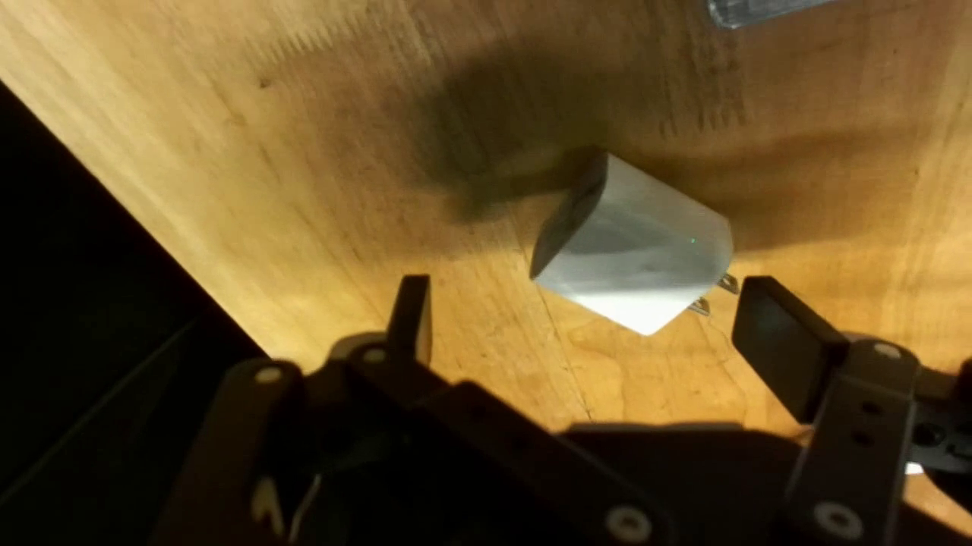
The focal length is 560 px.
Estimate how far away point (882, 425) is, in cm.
8.7
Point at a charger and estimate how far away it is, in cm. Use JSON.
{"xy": [632, 252], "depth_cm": 15.1}
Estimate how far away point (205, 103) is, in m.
0.18
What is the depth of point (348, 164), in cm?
19.0
